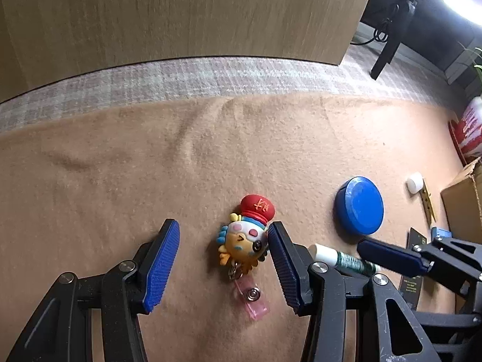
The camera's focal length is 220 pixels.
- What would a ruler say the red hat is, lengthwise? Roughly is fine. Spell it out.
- Two centimetres.
